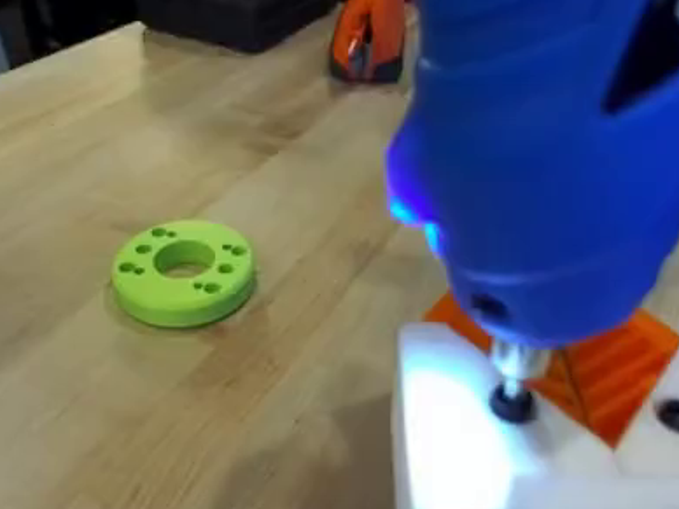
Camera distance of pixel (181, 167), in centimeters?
53.8 centimeters
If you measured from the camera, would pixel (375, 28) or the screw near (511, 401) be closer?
the screw near (511, 401)
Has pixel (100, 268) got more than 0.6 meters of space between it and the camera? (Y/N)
N
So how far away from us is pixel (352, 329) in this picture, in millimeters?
397 millimeters
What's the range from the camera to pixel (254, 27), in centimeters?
71.4 centimeters
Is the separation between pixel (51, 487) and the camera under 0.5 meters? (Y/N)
Y
